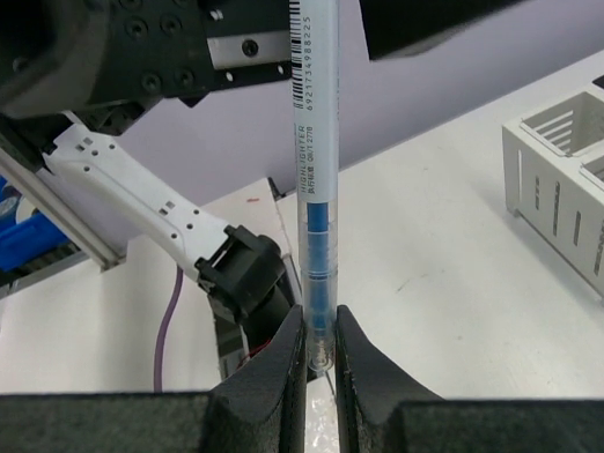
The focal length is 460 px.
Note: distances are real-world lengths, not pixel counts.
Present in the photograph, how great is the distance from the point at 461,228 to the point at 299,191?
0.507 metres

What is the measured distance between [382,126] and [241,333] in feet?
1.356

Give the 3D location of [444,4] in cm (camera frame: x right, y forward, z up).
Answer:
(3.9, 12.6, 6.1)

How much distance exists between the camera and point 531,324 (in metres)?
0.451

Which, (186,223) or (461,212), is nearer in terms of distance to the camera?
(186,223)

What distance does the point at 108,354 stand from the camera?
2.099ft

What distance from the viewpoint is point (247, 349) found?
55.6 cm

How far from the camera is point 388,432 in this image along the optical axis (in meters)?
0.037

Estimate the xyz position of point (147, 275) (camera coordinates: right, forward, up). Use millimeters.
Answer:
(-243, 726, -78)

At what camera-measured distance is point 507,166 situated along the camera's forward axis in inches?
20.09

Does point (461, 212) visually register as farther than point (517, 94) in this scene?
No

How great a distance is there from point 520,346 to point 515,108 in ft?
1.343

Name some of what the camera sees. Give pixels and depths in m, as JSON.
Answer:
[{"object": "blue pen", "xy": [315, 197], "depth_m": 0.103}]

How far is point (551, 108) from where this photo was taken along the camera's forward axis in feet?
1.537

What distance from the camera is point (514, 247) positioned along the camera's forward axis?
0.521 m

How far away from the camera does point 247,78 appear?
0.163 meters

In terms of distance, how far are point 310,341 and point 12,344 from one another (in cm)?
77.8
